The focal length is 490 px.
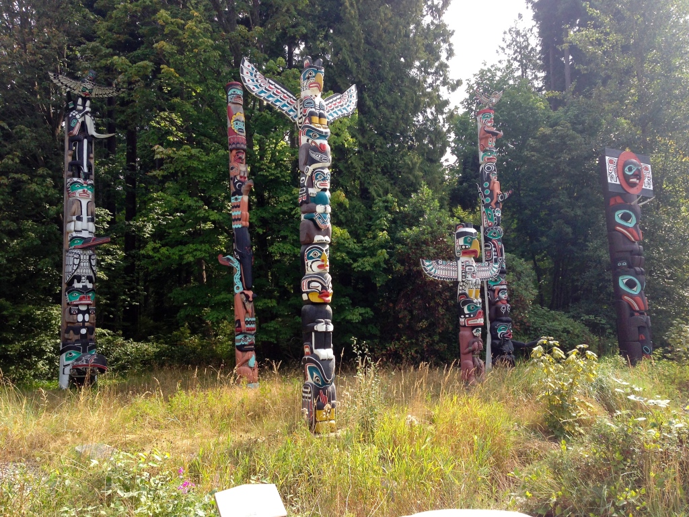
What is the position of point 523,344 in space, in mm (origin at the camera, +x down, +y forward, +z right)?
(1658, 9547, 3465)

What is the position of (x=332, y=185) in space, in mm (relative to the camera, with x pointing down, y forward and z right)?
(-1849, 12516, -298)

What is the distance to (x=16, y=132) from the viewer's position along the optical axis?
39.8 ft

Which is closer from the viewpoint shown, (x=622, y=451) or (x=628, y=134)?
(x=622, y=451)

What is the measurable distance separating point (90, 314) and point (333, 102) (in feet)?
18.1

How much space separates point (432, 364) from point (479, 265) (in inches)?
136

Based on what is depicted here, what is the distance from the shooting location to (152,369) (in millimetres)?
11469

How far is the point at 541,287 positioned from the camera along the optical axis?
60.6 feet

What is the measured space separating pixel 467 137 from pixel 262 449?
16.2 meters

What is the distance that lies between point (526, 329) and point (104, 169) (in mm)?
11756

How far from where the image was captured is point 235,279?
28.2 ft

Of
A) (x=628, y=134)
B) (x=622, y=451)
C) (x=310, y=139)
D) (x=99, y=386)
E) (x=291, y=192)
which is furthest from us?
(x=628, y=134)

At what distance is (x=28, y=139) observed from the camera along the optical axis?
1192 centimetres

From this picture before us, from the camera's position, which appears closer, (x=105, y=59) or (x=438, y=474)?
(x=438, y=474)

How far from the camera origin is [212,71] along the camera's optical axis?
1180 centimetres

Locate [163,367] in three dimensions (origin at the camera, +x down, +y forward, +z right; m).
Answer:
(2.52, 11.39, -4.17)

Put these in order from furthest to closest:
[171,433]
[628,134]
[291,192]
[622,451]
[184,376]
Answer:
[628,134]
[291,192]
[184,376]
[171,433]
[622,451]

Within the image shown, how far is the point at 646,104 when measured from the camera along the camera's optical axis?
45.3ft

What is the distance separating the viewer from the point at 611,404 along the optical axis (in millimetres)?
5891

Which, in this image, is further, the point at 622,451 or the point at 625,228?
the point at 625,228

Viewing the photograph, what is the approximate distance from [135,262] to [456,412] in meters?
11.8

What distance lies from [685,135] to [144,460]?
51.5 feet

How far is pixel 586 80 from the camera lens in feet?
66.0
